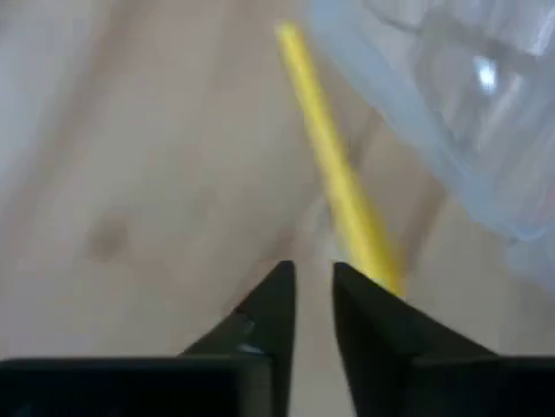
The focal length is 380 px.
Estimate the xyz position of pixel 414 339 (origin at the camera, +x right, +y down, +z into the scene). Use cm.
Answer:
(2.3, 2.2, 6.2)

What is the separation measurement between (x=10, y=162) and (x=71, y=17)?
73mm

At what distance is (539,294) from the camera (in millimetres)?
173

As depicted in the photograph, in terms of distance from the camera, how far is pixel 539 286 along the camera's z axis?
0.570 feet

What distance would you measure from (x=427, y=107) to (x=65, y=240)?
178 mm

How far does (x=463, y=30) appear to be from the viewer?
187 millimetres

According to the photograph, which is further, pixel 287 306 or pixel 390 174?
pixel 390 174

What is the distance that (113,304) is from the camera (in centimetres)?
16.2

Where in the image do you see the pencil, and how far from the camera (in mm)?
[337, 180], 174 mm

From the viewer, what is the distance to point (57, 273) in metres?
0.16

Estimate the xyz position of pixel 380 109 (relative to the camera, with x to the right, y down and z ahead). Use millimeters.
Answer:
(50, -47, 179)

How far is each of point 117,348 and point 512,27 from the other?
9.61 inches

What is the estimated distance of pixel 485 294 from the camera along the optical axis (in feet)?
0.56

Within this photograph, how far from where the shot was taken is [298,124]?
0.578 feet

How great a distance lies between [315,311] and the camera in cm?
16.6

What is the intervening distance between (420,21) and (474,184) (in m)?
0.09
